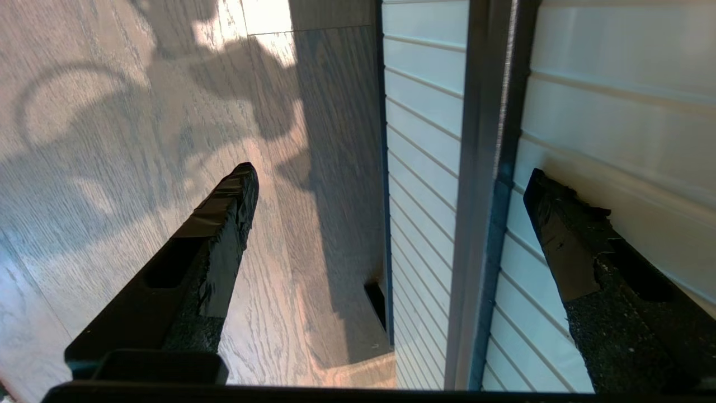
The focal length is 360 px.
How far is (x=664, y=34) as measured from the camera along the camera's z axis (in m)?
0.09

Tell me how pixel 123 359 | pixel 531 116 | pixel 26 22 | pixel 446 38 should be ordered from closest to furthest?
pixel 123 359 < pixel 531 116 < pixel 446 38 < pixel 26 22

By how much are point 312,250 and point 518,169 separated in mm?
344

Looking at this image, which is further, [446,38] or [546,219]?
[446,38]

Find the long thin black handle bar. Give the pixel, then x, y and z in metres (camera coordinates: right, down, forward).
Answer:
(484, 168), at (0.052, -0.014, 0.149)

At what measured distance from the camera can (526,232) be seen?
0.467 ft

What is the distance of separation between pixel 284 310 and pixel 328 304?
60 mm

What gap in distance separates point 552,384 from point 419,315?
157 mm

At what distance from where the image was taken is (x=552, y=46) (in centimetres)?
11.6

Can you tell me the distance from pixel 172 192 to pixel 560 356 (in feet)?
1.20

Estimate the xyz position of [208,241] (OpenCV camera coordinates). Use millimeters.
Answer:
(-38, 10, 92)

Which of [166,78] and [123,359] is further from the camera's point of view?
[166,78]

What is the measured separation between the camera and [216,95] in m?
0.35

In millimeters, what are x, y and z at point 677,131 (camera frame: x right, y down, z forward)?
(78, -18, 87)

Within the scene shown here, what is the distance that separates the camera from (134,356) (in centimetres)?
6.1

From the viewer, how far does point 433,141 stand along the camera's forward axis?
0.21 meters

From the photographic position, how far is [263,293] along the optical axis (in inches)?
18.25

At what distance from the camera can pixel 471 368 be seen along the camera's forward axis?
19.8cm
